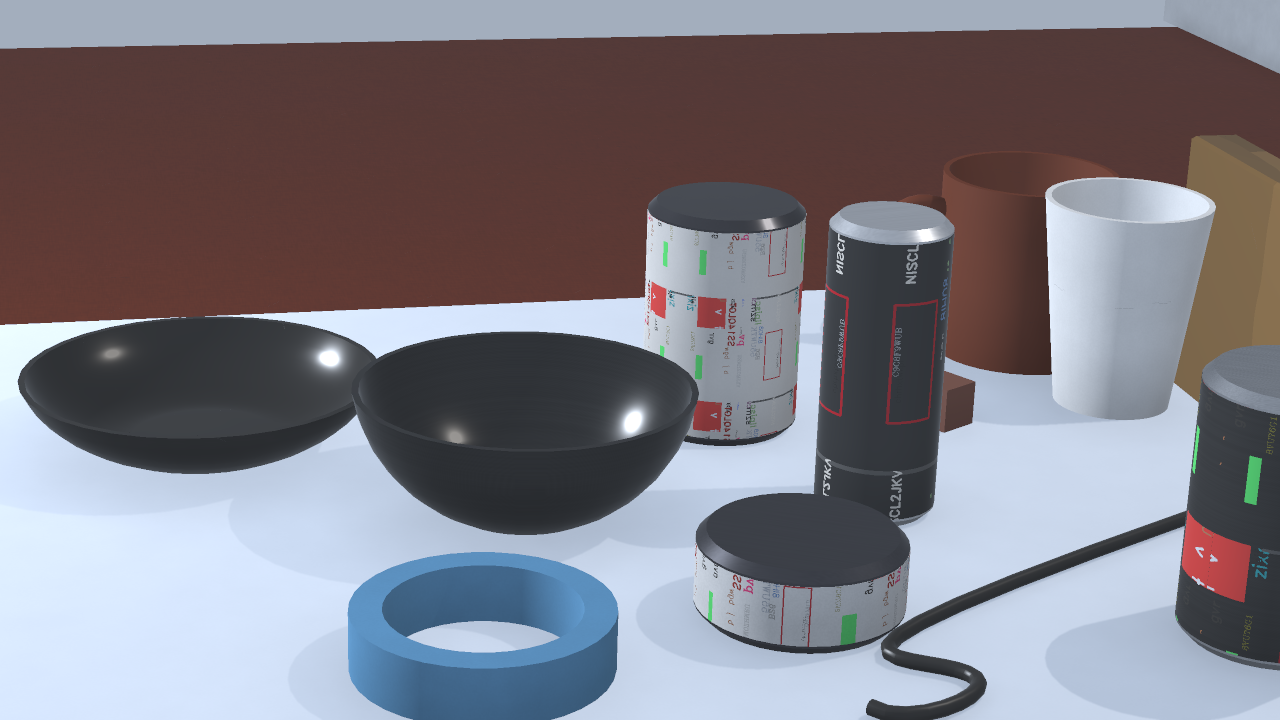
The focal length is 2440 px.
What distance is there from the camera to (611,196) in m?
4.440

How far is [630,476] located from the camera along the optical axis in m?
1.011

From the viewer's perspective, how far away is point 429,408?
1100 millimetres

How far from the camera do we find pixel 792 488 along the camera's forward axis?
1097 millimetres

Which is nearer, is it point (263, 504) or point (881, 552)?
point (881, 552)

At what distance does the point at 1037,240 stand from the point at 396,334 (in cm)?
33.5

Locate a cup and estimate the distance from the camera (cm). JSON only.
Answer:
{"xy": [1121, 290], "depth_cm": 116.2}

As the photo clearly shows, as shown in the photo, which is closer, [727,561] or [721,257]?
[727,561]

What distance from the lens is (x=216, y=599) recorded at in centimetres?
97.1

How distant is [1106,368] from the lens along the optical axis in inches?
46.52

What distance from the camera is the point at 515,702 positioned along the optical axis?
875mm

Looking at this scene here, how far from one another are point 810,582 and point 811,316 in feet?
1.371

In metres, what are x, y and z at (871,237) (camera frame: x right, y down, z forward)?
(0.096, -0.051, 1.014)

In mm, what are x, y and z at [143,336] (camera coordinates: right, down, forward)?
(-240, -11, 1180)

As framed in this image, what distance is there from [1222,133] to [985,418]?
4007 mm

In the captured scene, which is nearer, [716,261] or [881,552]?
[881,552]

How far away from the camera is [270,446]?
1059mm

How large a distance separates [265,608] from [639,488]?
167 millimetres
